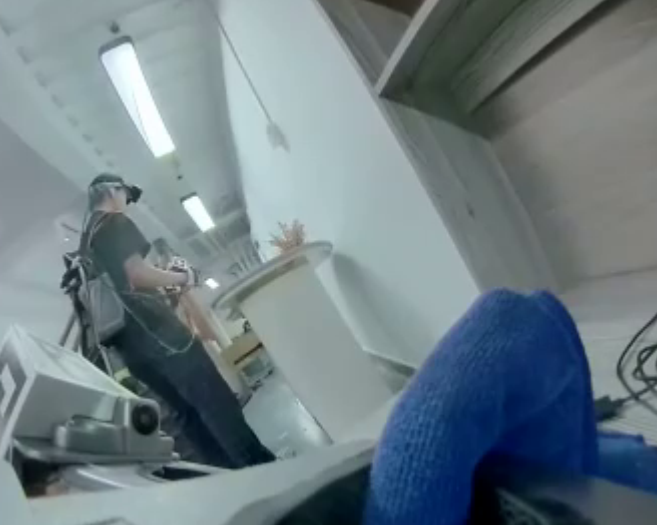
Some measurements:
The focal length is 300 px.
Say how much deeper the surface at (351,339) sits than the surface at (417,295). 149 mm behind.
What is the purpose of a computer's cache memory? Cache memory stores frequently used data so that the processor can access it more quickly.
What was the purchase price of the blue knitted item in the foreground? The photo cannot show its price.
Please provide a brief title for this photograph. Tilted View of an Indoor Workspace
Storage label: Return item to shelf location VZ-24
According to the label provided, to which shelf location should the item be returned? The item should be returned to shelf location VZ-24.
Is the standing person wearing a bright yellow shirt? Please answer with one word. No
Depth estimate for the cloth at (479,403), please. Approximately 68 mm.
